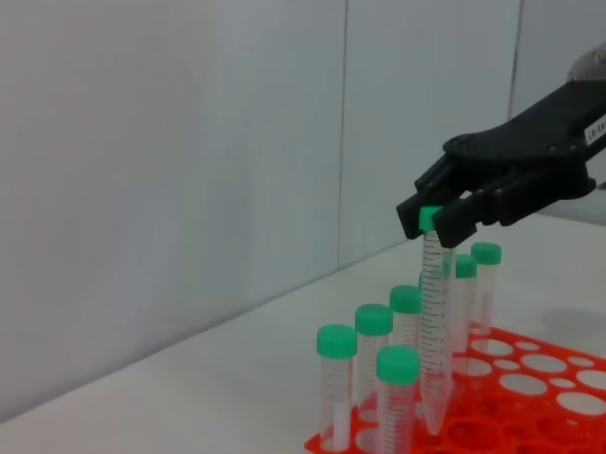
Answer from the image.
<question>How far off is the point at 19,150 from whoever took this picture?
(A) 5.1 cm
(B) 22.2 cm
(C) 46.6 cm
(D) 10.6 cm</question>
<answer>C</answer>
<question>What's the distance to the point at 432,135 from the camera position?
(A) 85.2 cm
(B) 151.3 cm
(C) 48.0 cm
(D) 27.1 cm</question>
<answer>A</answer>
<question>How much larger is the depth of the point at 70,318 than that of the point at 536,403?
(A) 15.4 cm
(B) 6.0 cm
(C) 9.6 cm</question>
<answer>C</answer>
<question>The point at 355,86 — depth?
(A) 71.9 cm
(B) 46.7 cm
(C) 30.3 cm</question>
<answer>A</answer>
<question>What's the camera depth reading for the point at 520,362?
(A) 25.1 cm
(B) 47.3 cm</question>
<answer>B</answer>
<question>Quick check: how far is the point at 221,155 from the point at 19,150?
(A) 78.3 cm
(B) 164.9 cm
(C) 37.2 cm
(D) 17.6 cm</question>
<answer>D</answer>
